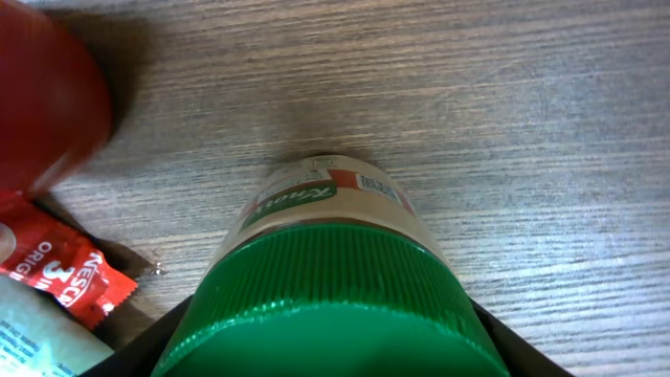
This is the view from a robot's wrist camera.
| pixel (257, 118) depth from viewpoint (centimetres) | 12 |
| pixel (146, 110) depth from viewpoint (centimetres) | 12 |
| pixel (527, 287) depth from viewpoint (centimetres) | 15 |
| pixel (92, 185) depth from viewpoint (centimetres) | 13 |
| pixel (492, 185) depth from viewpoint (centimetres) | 13 |
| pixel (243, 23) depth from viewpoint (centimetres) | 11 |
